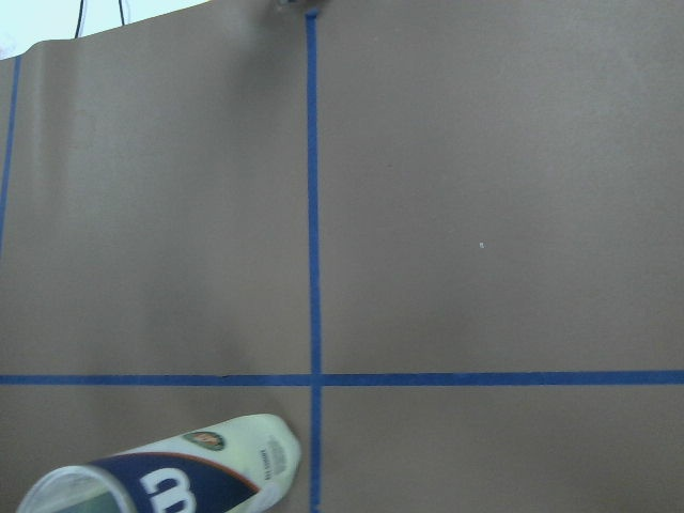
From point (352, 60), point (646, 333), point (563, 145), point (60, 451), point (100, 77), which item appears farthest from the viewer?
point (100, 77)

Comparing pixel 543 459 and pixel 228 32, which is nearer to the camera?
pixel 543 459

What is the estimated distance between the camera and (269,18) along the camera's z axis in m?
0.509

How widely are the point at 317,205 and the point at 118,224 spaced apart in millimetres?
230

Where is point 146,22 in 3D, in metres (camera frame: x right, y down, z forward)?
(-0.223, -0.265, 0.563)

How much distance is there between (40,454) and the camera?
1.688ft

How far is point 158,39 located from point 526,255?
0.458 m

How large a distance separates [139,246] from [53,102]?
232mm

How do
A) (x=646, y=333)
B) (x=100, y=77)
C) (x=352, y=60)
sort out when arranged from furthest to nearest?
(x=100, y=77) → (x=352, y=60) → (x=646, y=333)

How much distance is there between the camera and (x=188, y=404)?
0.470 metres

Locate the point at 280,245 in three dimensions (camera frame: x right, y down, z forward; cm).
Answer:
(-5.8, -0.9, 46.6)

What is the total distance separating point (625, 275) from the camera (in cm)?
37.2

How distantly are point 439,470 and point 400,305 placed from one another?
13.5 centimetres

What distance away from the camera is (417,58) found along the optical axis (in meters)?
0.452

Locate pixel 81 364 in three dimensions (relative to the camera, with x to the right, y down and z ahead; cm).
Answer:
(-27.3, 11.6, 51.6)

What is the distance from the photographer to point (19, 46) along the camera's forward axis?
30.56 inches

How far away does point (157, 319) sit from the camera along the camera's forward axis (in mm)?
496

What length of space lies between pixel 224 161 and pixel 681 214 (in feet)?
1.314

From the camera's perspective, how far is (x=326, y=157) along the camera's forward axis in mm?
465

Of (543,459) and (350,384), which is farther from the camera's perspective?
(350,384)

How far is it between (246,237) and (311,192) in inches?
3.07

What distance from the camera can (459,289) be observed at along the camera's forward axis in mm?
408

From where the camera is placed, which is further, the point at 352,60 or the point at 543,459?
the point at 352,60
